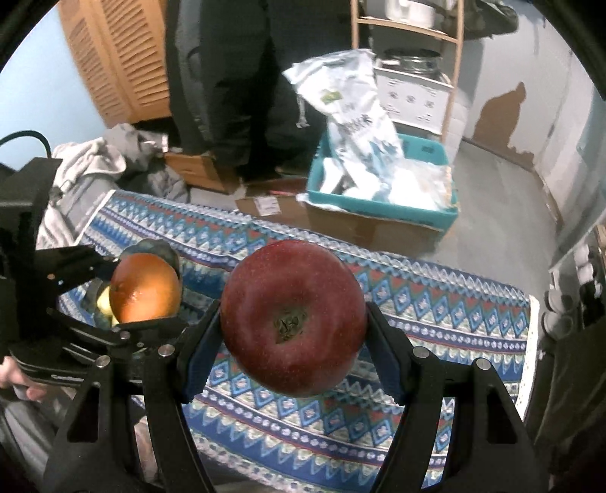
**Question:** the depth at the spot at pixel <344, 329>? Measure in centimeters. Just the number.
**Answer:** 8.6

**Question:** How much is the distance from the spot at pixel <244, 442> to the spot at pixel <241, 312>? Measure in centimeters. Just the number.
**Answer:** 29.4

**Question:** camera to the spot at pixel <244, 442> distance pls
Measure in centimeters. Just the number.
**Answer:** 23.6

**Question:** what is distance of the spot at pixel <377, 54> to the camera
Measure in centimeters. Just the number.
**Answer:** 53.6

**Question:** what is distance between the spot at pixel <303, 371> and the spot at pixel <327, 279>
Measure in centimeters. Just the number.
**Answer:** 3.8

